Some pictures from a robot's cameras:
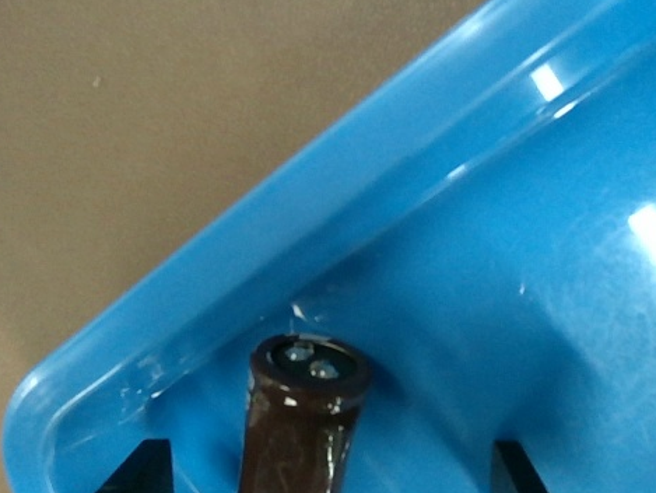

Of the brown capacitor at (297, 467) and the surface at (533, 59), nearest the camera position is the surface at (533, 59).
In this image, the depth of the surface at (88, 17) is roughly 14.4 cm.
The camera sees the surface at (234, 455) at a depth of 15.8 cm.
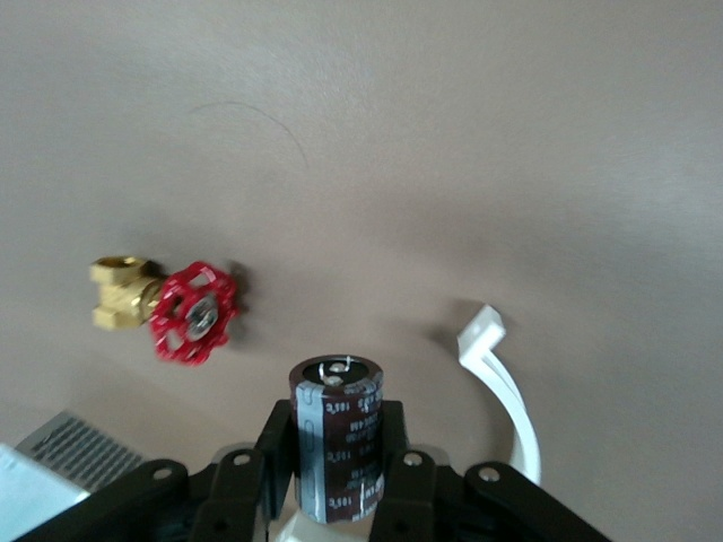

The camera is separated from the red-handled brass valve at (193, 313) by 20.3 cm.
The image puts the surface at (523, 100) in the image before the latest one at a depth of 10.3 cm.
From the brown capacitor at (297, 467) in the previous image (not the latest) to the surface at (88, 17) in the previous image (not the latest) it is 12.3 cm.
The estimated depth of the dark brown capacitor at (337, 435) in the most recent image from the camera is 12.8 cm.
